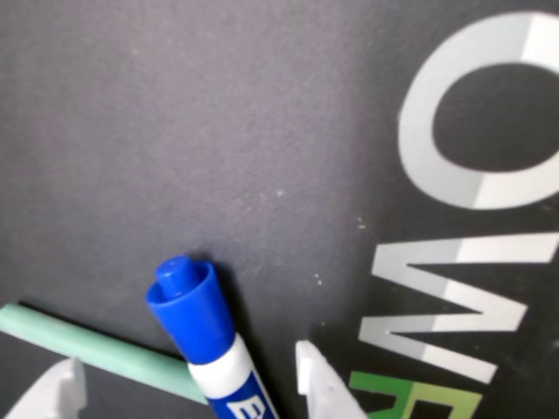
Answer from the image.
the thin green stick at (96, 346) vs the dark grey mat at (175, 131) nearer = dark grey mat
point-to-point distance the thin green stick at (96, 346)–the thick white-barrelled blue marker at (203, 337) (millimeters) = 50
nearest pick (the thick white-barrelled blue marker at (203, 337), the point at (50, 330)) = thick white-barrelled blue marker at (203, 337)
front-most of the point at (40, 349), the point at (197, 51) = point at (197, 51)
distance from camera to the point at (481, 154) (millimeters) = 64
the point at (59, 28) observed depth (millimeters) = 68
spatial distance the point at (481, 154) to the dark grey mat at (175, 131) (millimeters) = 69
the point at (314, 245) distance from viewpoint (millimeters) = 80
